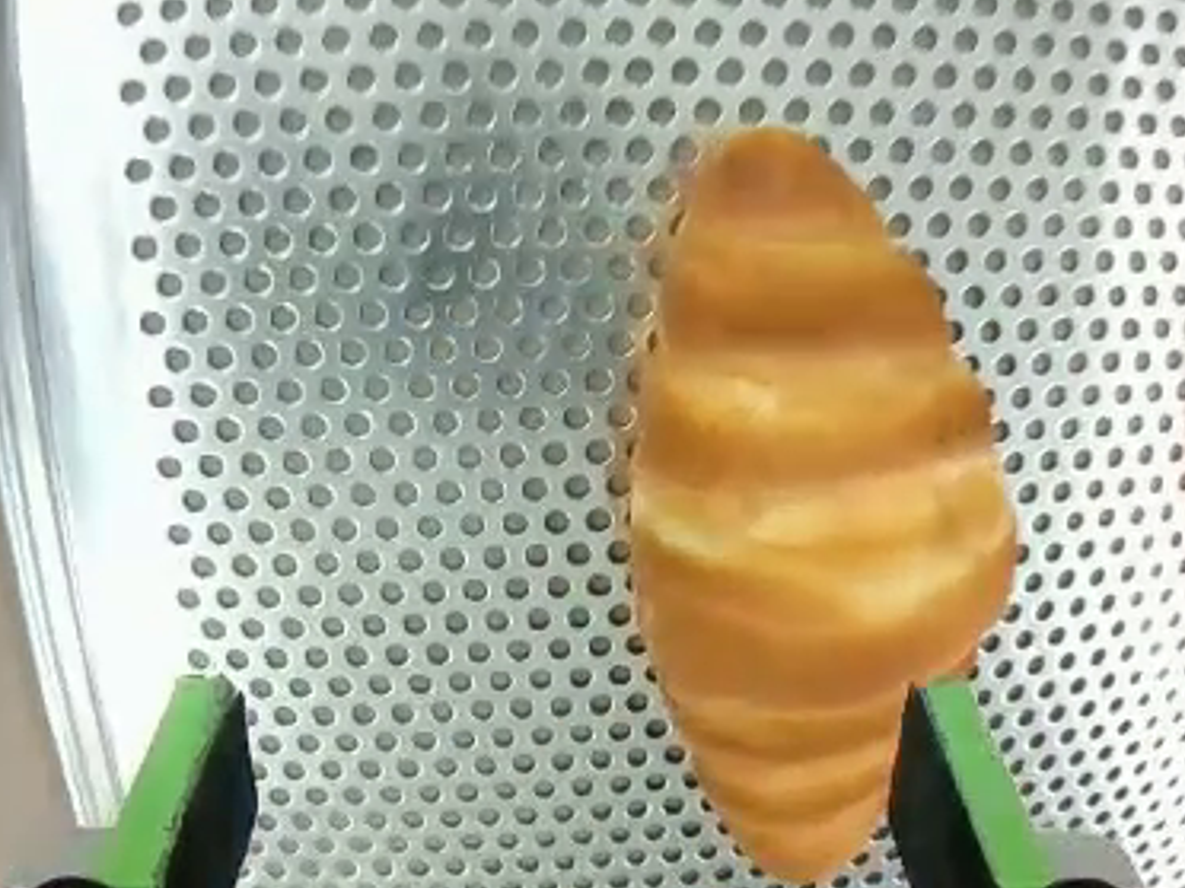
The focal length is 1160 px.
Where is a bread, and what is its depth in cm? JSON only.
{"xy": [820, 514], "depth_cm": 17.5}
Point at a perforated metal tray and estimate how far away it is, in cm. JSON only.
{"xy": [361, 20], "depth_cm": 18.9}
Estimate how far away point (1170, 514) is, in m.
0.231
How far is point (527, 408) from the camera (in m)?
0.211
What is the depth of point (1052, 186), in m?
0.206
